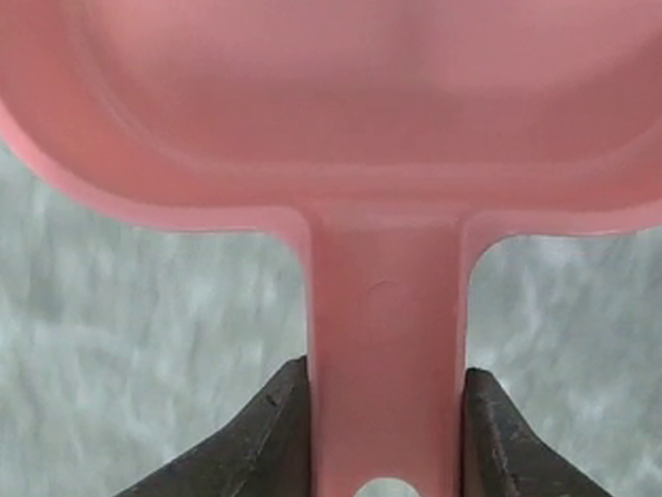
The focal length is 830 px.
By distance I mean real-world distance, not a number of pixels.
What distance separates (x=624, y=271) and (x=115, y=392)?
147 mm

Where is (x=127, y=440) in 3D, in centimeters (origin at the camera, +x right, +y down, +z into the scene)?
(-6.0, 5.8, 25.4)

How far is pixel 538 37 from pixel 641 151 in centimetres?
2.9

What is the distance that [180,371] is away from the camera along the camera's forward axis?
0.783 feet

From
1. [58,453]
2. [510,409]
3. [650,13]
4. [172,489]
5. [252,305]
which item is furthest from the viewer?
[58,453]

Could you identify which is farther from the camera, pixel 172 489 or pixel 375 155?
pixel 375 155

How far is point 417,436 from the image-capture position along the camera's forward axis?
13.5 centimetres

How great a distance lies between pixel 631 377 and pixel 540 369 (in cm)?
2.7

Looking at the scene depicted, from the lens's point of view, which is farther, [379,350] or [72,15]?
[72,15]

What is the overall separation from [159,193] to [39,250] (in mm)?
92

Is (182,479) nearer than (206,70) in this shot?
Yes

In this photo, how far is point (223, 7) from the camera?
16.0 cm

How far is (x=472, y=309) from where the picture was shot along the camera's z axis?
22.0cm

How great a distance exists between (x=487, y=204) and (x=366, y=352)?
0.103 feet

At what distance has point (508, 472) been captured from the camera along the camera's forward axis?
3.64 inches

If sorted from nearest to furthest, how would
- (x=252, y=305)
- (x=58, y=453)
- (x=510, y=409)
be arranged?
(x=510, y=409) < (x=252, y=305) < (x=58, y=453)

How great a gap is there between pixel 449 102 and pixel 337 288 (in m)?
0.046

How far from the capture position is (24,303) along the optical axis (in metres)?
0.232

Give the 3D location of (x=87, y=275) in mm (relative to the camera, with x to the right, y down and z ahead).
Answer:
(-63, 7, 225)

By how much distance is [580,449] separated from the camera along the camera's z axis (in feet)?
0.792

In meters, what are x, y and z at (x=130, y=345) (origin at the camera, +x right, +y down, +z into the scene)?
(-0.055, 0.027, 0.236)

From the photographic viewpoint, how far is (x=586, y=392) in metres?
0.230

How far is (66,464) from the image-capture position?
0.261m
